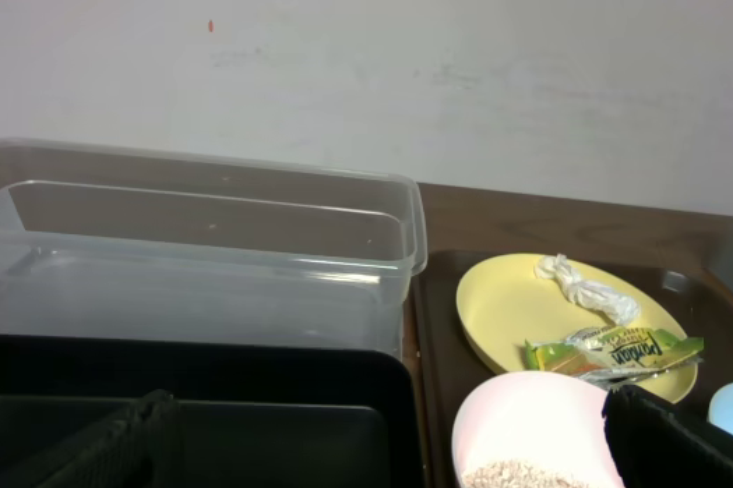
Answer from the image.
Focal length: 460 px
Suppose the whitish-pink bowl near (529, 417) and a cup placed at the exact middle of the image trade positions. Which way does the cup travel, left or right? right
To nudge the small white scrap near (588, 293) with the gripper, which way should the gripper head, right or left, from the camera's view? right
